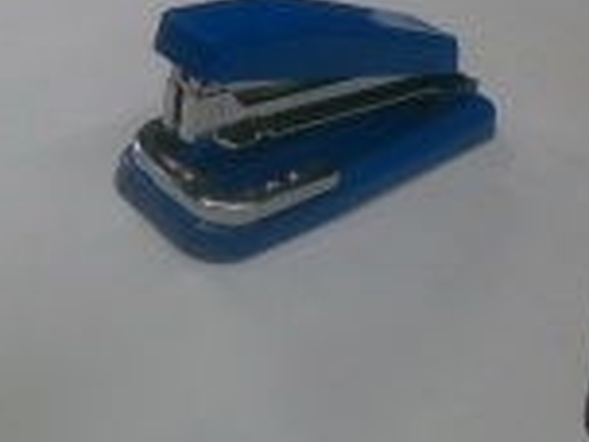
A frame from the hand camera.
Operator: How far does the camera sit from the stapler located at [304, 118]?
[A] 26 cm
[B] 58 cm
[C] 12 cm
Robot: A
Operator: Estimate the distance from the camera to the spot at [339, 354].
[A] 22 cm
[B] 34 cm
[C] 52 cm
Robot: A
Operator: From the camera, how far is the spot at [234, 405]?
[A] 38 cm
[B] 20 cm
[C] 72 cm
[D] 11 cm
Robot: B
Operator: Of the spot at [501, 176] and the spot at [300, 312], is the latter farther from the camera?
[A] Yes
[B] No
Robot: B
